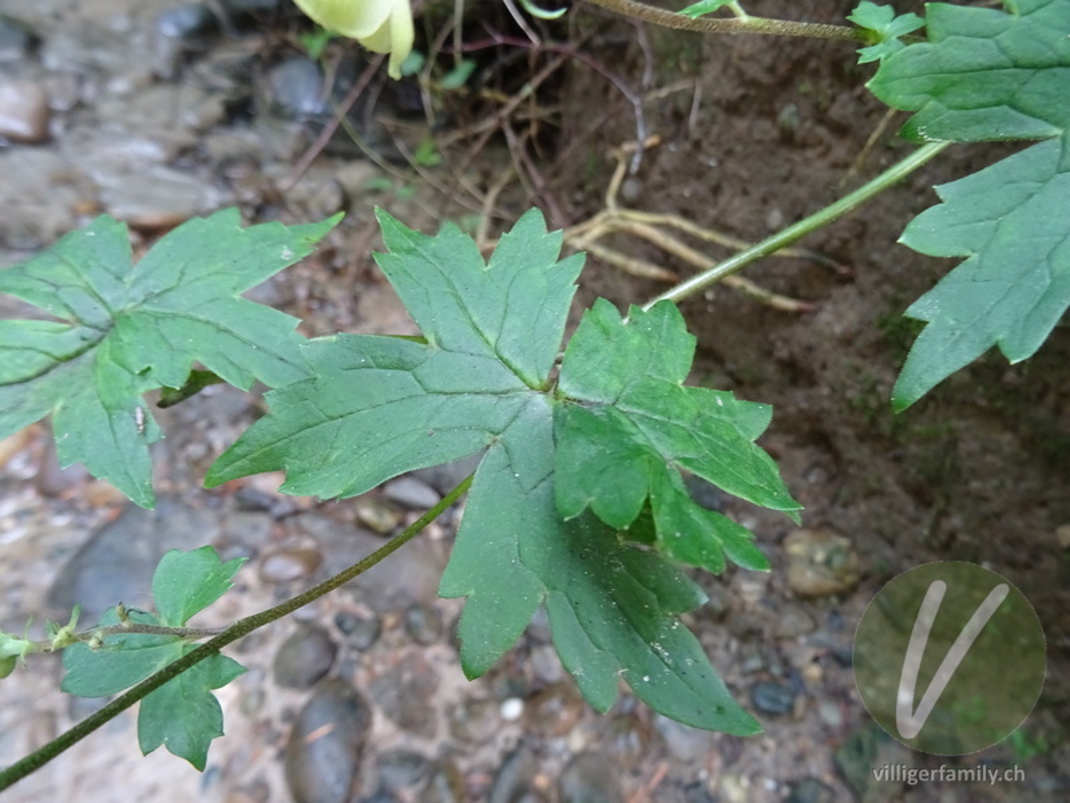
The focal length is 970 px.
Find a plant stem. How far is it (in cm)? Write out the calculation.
Pixel: (801, 225)
Opposite edges: (644, 308), (948, 142)
Span in the image = √((948 - 644)² + (308 - 142)²) = 346 px
Physical span ≈ 6.6 cm
Distance from the camera = focal length × physical span / span in the image = 970 × 6.6 / 346 = 18.5 cm
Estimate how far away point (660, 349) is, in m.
0.16
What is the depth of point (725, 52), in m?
0.27
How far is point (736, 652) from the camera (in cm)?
27.0
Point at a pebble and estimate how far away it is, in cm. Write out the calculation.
Pixel: (127, 558)
Opposite edges: (50, 609), (205, 510)
Span in the image = √((205 - 50)² + (609 - 510)²) = 184 px
Physical span ≈ 5.4 cm
Distance from the camera = focal length × physical span / span in the image = 970 × 5.4 / 184 = 28.5 cm
